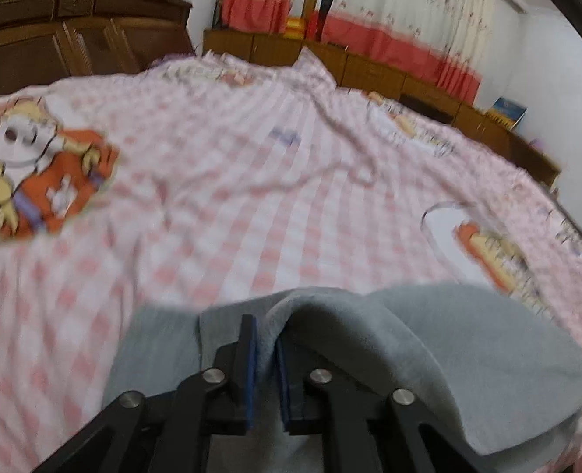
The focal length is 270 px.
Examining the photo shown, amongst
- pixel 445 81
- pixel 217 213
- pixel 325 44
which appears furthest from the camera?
pixel 445 81

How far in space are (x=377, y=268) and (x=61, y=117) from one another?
46.0 centimetres

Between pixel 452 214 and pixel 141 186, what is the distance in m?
0.493

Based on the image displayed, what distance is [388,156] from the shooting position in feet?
1.564

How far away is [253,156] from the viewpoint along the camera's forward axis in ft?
1.209

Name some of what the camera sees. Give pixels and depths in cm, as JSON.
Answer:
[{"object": "grey pants", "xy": [470, 349], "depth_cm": 16.3}]

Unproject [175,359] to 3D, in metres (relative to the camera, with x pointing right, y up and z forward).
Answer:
(-0.066, -0.071, 0.134)

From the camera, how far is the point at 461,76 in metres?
1.971

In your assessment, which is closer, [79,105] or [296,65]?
[79,105]

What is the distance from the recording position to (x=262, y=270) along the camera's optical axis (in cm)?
21.8

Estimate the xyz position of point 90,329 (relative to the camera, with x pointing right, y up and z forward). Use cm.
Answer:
(-13.7, -6.3, 13.9)

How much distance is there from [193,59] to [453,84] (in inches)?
100.81

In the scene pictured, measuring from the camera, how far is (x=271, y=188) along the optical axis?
1.095 ft

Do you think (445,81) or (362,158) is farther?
(445,81)

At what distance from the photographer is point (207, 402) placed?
6.0cm

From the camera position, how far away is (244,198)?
0.302 m

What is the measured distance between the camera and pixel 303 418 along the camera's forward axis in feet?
0.195

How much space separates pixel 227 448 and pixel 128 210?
220mm
